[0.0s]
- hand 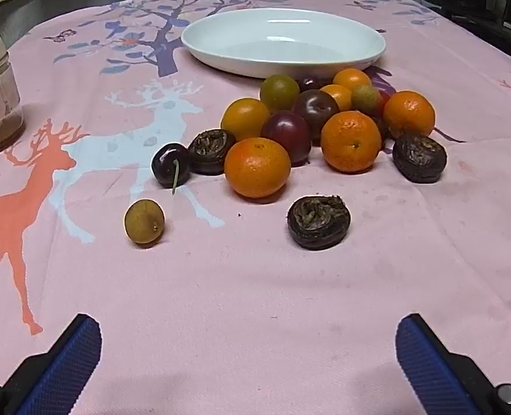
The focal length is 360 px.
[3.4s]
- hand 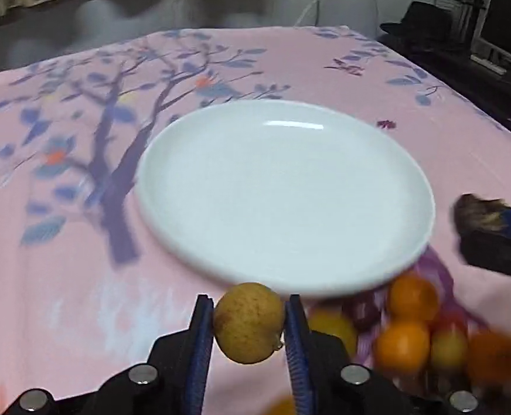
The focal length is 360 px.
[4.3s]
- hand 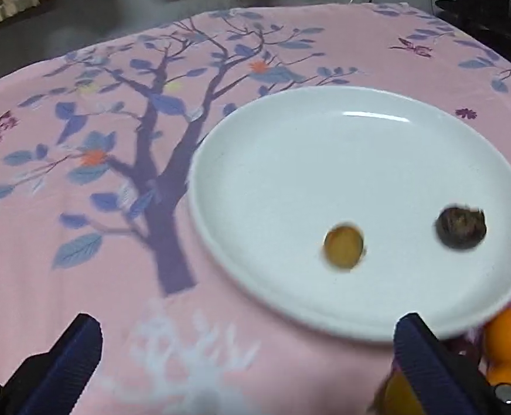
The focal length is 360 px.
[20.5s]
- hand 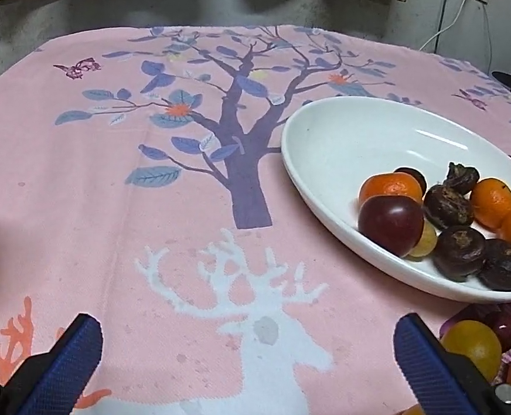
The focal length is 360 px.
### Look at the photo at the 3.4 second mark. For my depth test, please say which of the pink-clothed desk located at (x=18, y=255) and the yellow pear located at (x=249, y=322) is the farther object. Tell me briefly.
The pink-clothed desk is further.

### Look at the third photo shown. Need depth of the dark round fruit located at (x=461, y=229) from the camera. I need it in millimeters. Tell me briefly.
Close to 214mm.

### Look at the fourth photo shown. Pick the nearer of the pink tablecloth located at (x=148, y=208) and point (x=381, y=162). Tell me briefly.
Pretty sure it's the pink tablecloth located at (x=148, y=208).

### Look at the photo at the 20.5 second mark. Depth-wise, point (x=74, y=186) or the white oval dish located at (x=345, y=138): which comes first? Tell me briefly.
Point (x=74, y=186) is closer to the camera.

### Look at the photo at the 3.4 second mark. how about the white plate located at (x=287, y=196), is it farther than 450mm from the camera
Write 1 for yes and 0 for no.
0

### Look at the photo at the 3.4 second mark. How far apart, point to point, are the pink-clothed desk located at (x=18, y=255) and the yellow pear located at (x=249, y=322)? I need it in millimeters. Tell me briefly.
I get 236mm.

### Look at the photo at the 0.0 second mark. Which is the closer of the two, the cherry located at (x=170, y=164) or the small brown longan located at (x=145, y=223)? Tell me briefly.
The small brown longan is closest.

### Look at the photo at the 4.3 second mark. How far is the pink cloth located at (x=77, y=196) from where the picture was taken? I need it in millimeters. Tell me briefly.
It's roughly 284mm from the lens.

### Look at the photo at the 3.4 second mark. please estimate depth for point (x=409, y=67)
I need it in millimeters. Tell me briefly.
Roughly 581mm from the viewpoint.

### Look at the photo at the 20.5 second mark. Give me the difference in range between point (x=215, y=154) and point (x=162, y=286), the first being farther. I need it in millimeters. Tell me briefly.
Close to 102mm.

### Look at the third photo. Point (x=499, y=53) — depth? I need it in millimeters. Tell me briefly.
Depth: 922mm.

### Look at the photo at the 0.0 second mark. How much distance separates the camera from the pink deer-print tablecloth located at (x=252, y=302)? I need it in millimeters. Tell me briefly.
Roughly 183mm from the viewpoint.

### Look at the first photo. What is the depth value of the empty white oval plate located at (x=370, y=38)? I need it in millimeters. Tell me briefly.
Estimated at 430mm.

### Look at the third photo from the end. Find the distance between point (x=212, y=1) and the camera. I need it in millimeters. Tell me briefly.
That's 1011mm.

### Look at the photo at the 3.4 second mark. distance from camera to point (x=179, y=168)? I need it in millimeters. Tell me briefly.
Maybe 324mm.

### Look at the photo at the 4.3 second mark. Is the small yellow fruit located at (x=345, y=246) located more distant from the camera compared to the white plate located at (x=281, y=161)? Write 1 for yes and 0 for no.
0

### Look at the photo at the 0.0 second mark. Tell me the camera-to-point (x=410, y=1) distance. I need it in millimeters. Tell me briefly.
678mm, roughly.

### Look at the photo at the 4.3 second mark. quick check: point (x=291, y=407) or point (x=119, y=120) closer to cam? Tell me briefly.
Looks like point (x=291, y=407).

